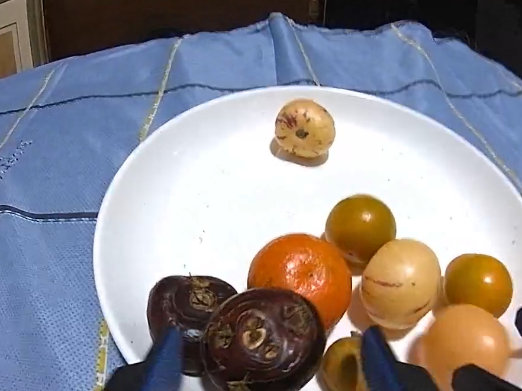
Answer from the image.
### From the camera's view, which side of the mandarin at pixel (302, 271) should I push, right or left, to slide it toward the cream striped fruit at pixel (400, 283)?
left

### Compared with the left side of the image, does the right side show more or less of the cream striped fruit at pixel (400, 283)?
more

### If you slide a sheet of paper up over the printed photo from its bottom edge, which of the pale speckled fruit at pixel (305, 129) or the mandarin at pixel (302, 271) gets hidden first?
the mandarin

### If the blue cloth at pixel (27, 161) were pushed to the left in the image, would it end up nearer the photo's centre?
no

